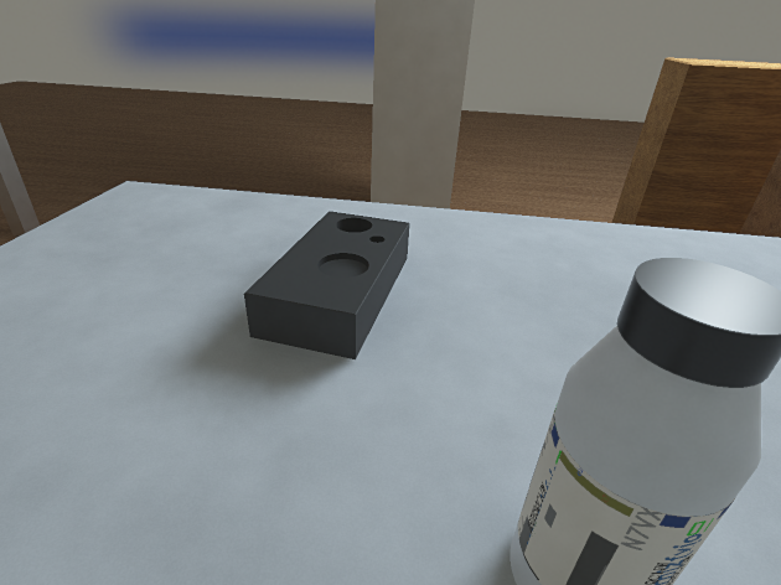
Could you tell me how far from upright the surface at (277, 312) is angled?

Approx. 0 deg

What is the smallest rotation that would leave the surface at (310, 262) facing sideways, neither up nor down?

Approx. 89 deg

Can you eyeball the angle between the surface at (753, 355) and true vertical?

Approx. 0 deg

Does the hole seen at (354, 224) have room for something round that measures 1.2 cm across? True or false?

True

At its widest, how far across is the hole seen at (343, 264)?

Approx. 3.0 cm

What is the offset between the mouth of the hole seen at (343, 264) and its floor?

Approx. 0.4 cm

